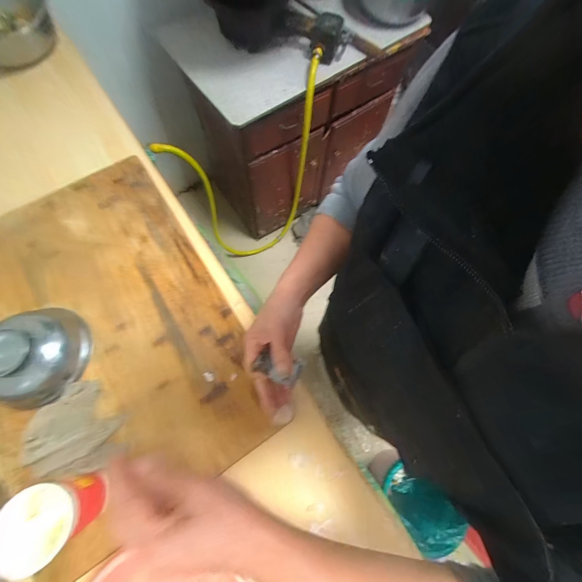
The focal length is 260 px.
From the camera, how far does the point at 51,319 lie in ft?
1.315

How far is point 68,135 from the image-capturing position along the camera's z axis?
1.870 ft

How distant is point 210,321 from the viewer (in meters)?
0.420

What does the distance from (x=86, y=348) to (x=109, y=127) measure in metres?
0.458

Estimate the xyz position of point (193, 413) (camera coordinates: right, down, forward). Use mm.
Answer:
(-141, 177, 382)

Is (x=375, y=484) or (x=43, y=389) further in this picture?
(x=375, y=484)

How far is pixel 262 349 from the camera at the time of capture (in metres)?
0.318

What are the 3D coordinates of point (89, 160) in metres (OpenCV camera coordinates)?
(-0.440, -0.285, 0.578)

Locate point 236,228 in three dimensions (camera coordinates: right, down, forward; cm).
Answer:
(-26.5, -30.9, 129.8)

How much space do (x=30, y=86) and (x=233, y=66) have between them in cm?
50.7

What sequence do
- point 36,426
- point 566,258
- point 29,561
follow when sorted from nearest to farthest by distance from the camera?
point 566,258 < point 29,561 < point 36,426

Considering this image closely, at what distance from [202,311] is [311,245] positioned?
205 mm

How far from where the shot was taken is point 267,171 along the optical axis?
1.028m

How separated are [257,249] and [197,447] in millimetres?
1134

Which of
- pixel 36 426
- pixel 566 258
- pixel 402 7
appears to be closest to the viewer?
pixel 566 258

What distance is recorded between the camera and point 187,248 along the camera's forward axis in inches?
17.92

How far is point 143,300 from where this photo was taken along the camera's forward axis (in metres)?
0.429

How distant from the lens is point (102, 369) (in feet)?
1.296

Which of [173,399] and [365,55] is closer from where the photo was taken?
[173,399]

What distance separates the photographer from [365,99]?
3.261 feet

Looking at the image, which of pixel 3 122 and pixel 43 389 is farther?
pixel 3 122

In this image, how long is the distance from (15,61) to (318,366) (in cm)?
133.0

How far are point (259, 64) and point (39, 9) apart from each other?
0.625 metres
